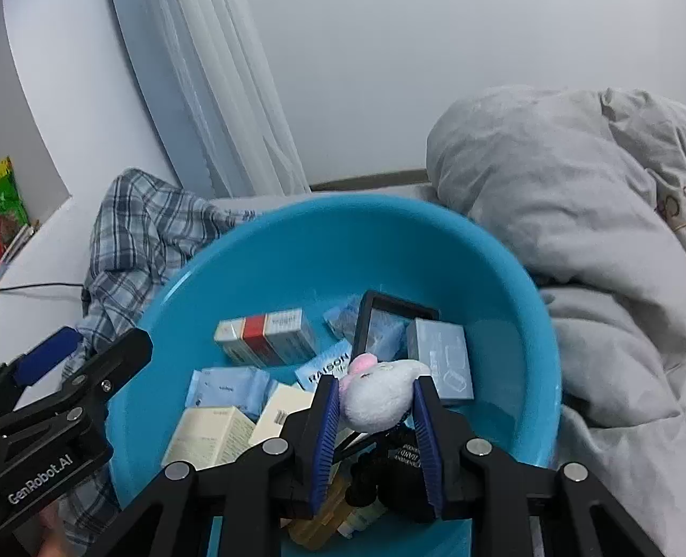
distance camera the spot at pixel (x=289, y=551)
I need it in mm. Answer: Looks like 168mm.
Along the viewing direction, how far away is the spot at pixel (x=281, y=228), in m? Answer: 0.328m.
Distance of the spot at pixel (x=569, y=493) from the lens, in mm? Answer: The depth is 48mm.
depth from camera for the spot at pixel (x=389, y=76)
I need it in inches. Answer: I'd say 41.8in.
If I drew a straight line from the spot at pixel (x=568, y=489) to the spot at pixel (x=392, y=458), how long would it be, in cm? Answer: The distance is about 14.5cm.
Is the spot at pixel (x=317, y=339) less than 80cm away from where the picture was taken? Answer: yes
